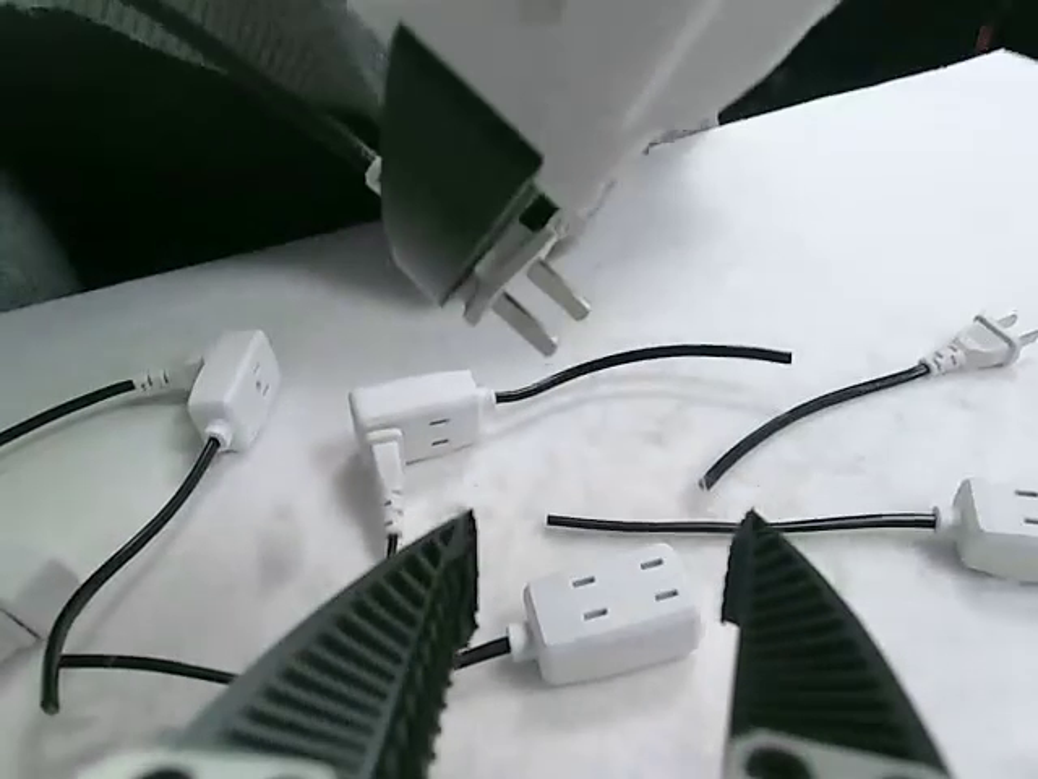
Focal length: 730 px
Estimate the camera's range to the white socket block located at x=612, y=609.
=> Approximately 20.2 cm
